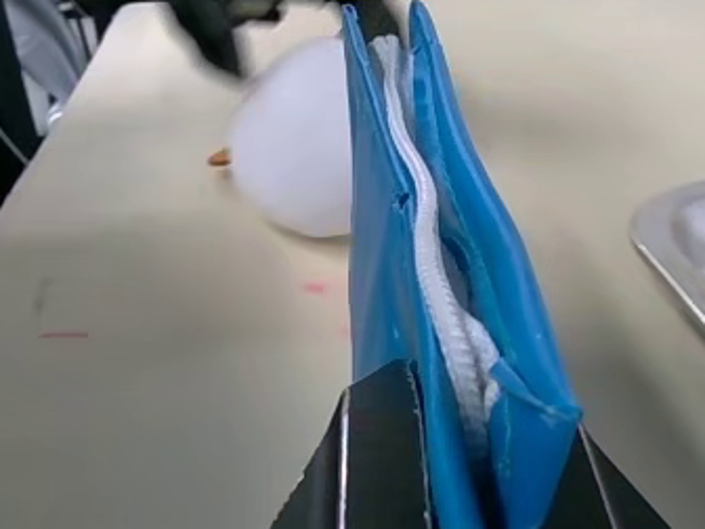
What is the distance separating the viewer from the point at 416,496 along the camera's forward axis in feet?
0.213

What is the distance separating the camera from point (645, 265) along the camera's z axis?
25.9 centimetres

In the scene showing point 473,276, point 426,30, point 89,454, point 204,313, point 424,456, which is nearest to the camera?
point 424,456

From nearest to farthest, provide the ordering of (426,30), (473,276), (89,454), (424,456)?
(424,456) → (473,276) → (426,30) → (89,454)

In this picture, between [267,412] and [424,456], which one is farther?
[267,412]

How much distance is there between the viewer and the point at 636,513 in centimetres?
6.6

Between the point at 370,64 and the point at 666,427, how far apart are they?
110mm

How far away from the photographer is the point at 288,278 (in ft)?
0.896

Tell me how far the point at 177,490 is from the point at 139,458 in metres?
0.017

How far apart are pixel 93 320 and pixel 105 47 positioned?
40.1 cm

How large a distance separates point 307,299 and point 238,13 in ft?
0.436

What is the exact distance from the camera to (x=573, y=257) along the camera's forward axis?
267 mm

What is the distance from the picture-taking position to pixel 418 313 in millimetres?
88

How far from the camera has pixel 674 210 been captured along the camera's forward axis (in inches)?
10.25

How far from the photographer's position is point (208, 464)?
0.626ft

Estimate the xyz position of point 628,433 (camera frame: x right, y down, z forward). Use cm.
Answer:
(6.4, 3.9, 18.8)

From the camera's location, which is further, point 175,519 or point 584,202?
point 584,202

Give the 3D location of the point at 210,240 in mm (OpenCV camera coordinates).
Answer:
(-51, -8, 300)

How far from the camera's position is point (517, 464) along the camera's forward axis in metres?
0.066

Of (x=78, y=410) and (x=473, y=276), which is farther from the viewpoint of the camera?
(x=78, y=410)

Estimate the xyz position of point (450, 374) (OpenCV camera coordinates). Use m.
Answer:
(0.009, 0.010, 0.077)

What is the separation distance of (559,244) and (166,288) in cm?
13.1

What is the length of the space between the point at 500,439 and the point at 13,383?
0.640 feet
